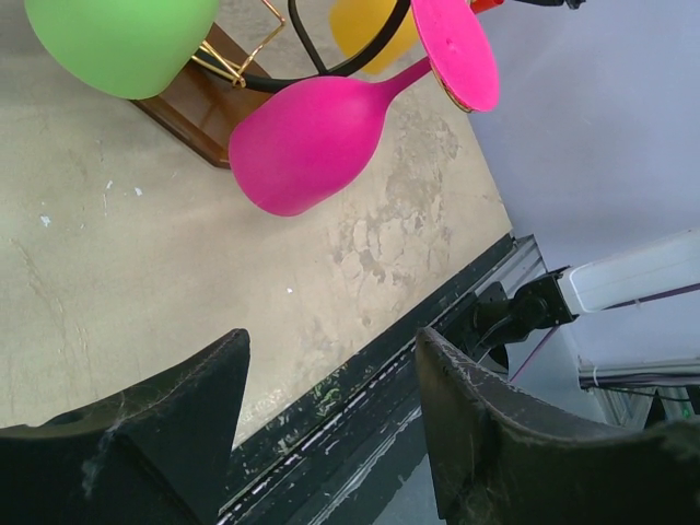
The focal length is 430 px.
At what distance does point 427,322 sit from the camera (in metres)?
0.574

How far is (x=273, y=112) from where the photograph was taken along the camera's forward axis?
27.1 centimetres

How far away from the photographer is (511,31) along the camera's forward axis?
0.726 meters

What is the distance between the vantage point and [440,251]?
0.628 m

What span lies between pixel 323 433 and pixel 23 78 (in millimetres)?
389

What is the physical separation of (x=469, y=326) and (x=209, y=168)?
0.414m

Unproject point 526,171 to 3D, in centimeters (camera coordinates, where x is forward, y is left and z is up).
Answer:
(79.7, -32.2, 17.9)

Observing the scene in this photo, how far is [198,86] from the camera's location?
0.396m

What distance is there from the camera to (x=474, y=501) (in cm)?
8.2

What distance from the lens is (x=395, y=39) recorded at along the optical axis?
0.404m

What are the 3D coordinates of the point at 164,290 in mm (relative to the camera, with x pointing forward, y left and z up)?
(349, 157, -20)

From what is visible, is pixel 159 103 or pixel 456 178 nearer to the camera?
pixel 159 103

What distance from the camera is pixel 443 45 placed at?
0.210 metres

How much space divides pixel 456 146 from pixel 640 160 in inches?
11.48

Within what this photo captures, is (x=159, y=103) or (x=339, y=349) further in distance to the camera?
(x=339, y=349)

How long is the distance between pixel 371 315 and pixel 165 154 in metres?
0.276

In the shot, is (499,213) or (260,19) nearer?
(260,19)
